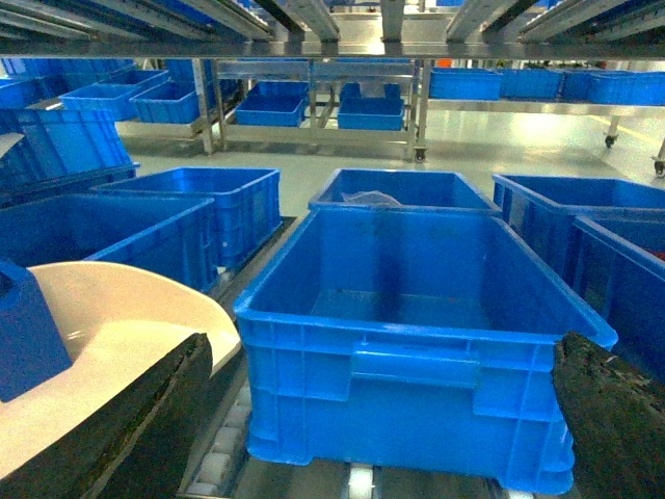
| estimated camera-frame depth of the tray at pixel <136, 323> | 34.5 cm. |
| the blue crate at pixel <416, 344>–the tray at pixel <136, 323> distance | 23.2 cm. |
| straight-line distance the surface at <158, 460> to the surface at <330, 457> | 36.2 cm. |
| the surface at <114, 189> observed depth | 88.3 cm. |
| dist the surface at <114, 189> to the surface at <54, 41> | 51.2 cm. |
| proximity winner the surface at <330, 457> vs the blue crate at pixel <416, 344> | The blue crate at pixel <416, 344>. |
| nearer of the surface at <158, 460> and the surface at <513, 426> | The surface at <158, 460>. |
